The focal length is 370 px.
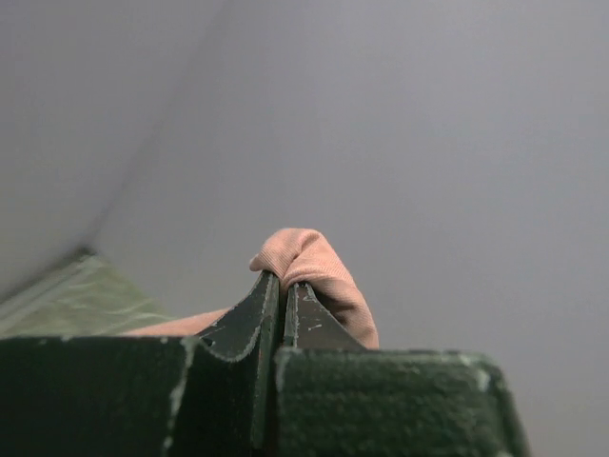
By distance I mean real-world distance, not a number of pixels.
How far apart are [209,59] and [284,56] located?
0.123 metres

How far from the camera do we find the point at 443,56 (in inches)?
20.44

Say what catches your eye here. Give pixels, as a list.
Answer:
- cloth (319,271)

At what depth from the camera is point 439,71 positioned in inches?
20.75

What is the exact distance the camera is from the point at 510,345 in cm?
65.5

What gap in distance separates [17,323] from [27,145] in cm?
32.7

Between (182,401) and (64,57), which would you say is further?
(64,57)

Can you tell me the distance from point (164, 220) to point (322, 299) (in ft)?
2.121

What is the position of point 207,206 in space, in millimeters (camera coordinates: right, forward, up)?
(-173, 679, 45)

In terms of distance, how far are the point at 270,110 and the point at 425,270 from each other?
37.2 cm

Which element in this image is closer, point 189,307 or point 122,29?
point 122,29

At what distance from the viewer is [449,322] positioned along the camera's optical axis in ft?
2.177

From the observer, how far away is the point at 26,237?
0.569 metres

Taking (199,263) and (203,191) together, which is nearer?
(203,191)

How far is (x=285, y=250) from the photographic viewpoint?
0.470ft

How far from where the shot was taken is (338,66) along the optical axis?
1.808 feet

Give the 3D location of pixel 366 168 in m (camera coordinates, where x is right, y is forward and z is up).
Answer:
(0.102, 0.597, 0.101)

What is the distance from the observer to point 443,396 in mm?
31
